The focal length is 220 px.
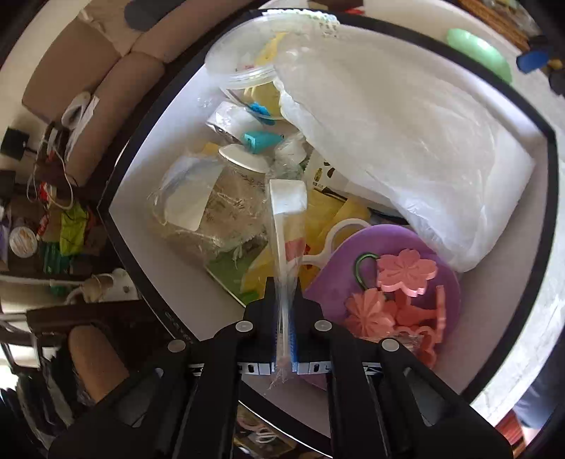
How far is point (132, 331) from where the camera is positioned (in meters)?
0.563

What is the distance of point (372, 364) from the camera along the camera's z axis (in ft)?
0.193

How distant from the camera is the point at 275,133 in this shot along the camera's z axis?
0.191 metres

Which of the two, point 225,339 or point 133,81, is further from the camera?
point 133,81

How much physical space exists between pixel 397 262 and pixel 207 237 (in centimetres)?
13.2

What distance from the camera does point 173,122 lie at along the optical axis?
17.2 centimetres

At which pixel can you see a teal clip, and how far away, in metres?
(261, 141), 0.173 metres

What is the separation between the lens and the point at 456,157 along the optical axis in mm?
81

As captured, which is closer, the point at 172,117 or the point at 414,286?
the point at 414,286

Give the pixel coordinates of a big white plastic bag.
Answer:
(406, 141)

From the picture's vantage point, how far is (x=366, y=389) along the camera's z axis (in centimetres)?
4.5

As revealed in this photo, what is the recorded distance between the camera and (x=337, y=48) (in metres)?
0.074

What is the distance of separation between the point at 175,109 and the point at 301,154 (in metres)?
0.128

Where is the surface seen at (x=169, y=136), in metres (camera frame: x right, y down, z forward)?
(-0.107, -0.088, 0.177)

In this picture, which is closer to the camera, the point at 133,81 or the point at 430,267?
the point at 430,267

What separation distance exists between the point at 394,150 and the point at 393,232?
6.9 centimetres

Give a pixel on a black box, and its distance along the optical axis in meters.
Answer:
(122, 177), 0.163 meters

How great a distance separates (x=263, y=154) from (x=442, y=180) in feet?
0.451

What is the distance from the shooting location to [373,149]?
86 mm

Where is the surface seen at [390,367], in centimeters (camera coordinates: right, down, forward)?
(3.4, 4.3, 5.2)

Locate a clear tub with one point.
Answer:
(244, 60)
